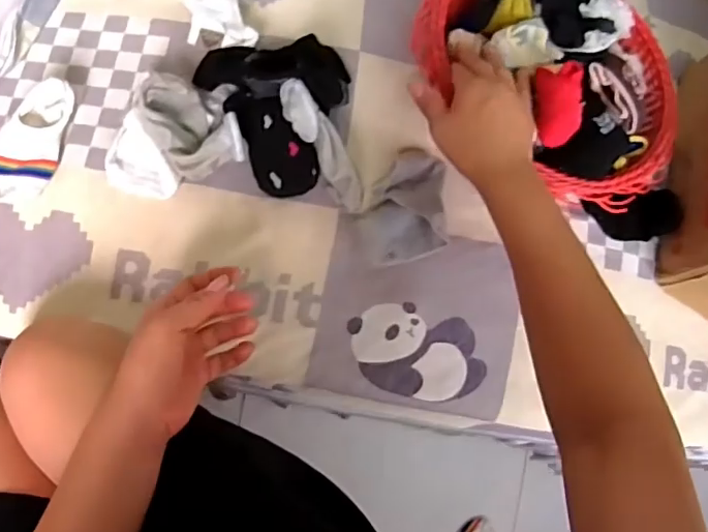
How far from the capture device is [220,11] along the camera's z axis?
0.57m

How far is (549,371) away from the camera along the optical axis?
415 millimetres

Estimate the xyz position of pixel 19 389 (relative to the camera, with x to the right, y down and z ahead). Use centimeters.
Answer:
(-25.5, 9.7, 43.8)

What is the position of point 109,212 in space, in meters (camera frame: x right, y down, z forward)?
(-0.216, -0.048, 0.537)

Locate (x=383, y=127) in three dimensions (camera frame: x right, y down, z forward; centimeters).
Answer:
(3.2, -13.5, 62.1)

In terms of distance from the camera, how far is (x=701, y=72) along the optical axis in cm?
68.0

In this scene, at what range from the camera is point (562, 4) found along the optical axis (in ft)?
1.78

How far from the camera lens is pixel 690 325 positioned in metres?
0.65

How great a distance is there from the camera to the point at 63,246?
529 millimetres

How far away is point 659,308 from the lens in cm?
65.1

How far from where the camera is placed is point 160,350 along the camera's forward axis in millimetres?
403

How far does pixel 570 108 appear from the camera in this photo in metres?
0.52
